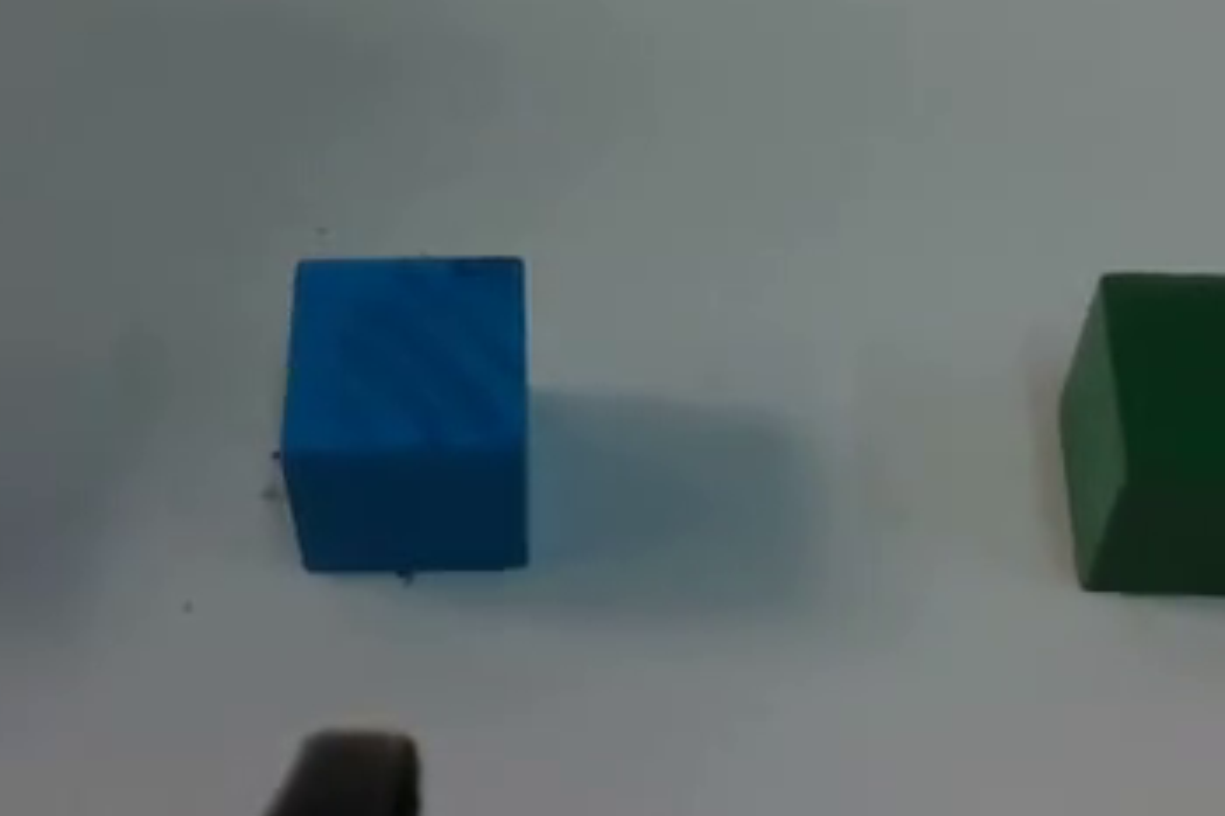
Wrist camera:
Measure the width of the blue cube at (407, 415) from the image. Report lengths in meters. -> About 0.049 meters.
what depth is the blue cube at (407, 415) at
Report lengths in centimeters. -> About 42.8 centimeters.
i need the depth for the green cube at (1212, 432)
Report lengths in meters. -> About 0.423 meters.
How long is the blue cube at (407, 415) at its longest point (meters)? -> About 0.069 meters.
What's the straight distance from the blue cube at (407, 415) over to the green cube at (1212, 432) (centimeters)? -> About 15.9 centimeters.
